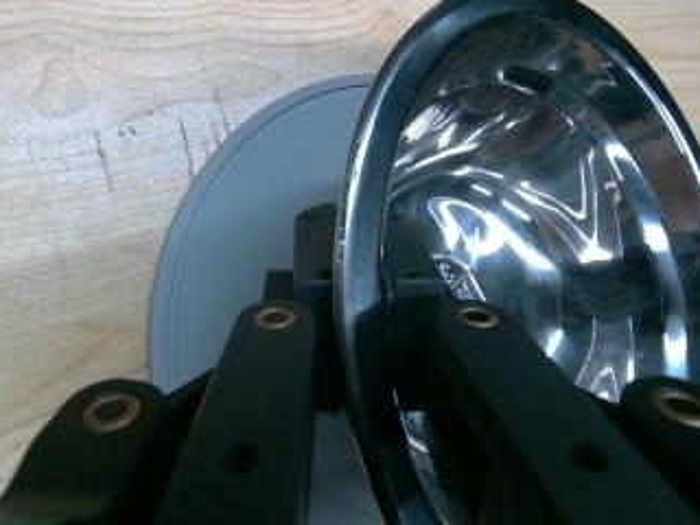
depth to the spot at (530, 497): 50 mm.
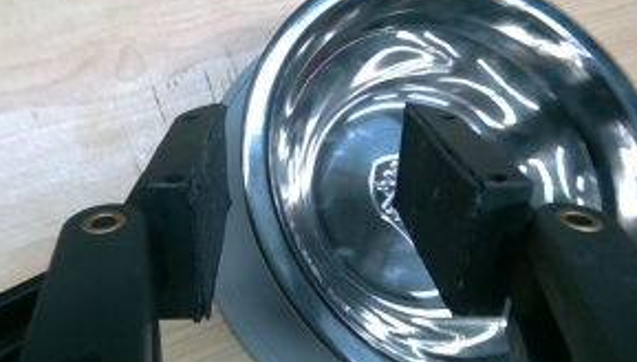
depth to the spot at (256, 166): 118 mm.
